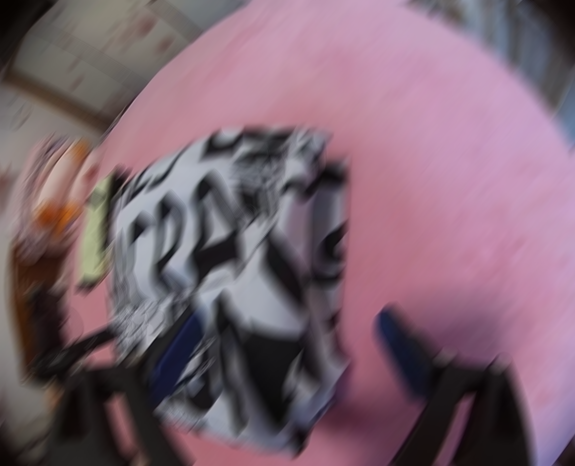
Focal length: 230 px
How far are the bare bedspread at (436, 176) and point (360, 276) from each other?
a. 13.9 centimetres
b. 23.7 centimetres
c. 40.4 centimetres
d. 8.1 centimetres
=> d
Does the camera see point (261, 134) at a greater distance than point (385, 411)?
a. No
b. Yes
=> b
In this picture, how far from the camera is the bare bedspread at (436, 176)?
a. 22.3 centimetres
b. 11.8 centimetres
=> b
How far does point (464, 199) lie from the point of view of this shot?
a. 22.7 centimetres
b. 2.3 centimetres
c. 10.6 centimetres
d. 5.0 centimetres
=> c
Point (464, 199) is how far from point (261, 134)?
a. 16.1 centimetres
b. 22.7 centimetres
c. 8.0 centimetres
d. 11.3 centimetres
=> a
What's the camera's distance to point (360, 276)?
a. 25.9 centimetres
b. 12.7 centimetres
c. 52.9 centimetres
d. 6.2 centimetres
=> b
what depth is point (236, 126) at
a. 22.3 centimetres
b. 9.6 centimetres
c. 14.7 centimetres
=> a
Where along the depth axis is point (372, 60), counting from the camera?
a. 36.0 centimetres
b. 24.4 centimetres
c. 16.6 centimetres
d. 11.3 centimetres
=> c
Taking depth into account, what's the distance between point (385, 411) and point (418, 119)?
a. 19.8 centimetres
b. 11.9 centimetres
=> a
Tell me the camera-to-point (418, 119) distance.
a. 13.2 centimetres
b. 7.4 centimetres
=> a
